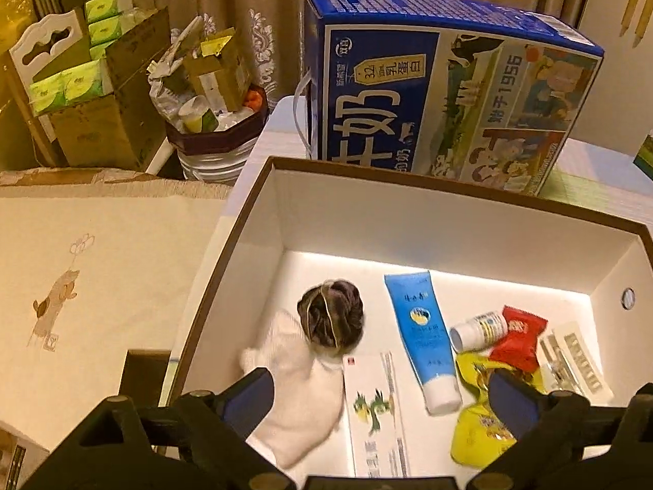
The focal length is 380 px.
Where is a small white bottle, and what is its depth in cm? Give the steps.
Pixel: (483, 331)
Opposite edges: (473, 317), (484, 348)
Apparent span = sqrt((484 - 473)**2 + (348 - 317)**2) = 33 px
True span ~ 2.8 cm
Depth = focal length * true span / apparent span = 380 * 2.8 / 33 = 32.2 cm
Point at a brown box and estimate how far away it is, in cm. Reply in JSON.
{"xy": [221, 76], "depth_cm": 79.7}
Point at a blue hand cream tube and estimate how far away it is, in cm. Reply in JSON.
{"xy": [420, 321], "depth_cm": 33.6}
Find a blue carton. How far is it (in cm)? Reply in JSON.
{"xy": [463, 90], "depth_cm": 29.9}
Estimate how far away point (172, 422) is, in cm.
8.0
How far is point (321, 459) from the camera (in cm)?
26.4
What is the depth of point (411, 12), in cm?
23.8
